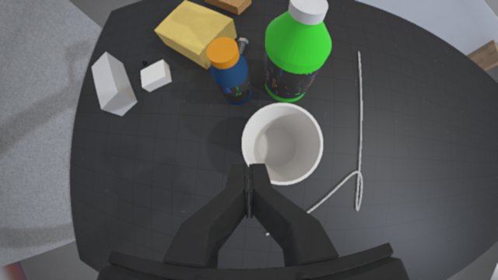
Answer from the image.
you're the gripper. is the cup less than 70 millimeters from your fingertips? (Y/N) N
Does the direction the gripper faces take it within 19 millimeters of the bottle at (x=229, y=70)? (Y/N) N
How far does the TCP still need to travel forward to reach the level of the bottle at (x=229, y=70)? 106 millimeters
